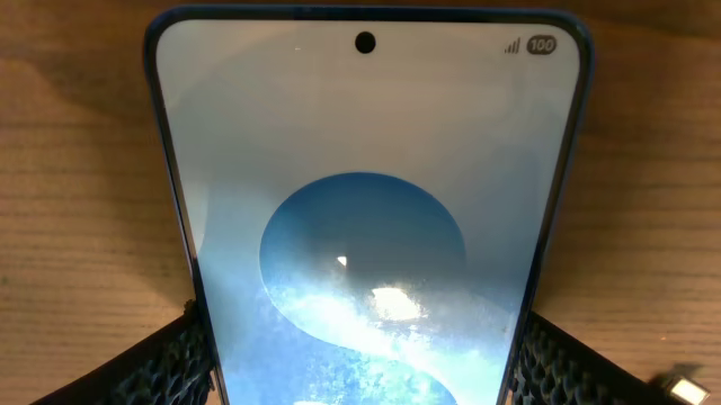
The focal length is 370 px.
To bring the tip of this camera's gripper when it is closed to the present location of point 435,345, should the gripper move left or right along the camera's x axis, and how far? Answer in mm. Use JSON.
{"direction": "right", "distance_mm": 18}

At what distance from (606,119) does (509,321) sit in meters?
0.05

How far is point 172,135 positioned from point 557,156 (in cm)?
7.0

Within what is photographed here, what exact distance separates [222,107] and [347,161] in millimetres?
24

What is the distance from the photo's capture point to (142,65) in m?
0.07

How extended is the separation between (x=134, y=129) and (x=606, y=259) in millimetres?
107

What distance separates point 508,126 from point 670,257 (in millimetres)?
57

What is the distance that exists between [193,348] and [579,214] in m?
0.10

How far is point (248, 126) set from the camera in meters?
0.06

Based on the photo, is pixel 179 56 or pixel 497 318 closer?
pixel 179 56

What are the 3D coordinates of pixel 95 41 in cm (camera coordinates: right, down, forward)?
(-4.9, -3.0, 6.6)

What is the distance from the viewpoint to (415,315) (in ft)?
0.27

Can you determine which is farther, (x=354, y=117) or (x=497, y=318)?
(x=497, y=318)

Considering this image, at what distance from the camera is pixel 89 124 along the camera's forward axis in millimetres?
72

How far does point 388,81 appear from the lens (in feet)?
0.20

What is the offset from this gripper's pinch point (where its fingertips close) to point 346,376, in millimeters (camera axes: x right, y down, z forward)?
(-3, 10, -4)

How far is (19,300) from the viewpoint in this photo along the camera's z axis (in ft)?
0.30

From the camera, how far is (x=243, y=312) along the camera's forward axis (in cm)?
8.3

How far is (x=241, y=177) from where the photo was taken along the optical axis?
0.226ft

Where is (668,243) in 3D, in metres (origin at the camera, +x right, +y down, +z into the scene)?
(0.070, 0.009, 0.083)

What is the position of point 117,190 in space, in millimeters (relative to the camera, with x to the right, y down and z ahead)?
(-53, -3, 79)

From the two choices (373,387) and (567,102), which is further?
(373,387)

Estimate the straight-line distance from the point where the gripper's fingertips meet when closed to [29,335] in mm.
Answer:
88

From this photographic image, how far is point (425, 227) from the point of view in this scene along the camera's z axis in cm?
7.3
